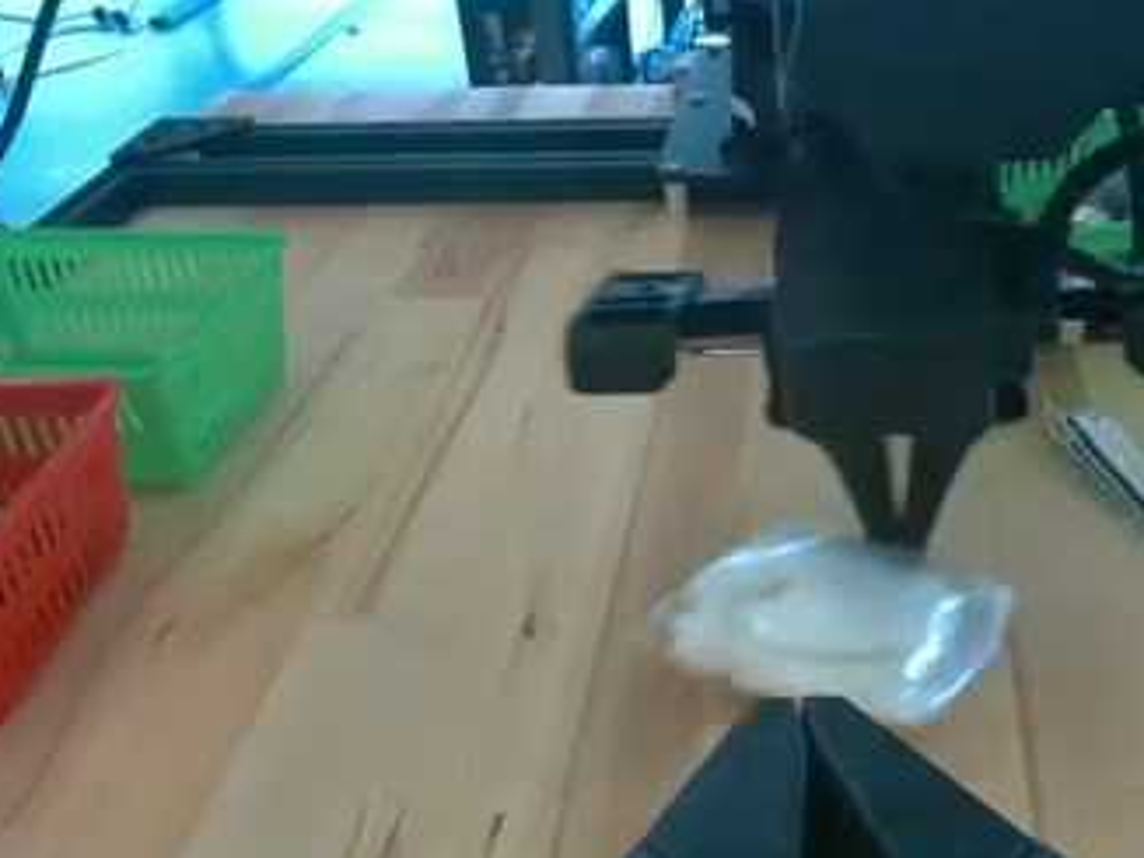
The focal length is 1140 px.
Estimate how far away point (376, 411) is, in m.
0.46
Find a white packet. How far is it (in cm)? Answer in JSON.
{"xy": [816, 618], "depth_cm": 31.4}
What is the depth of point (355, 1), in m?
3.87
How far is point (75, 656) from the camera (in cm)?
35.4
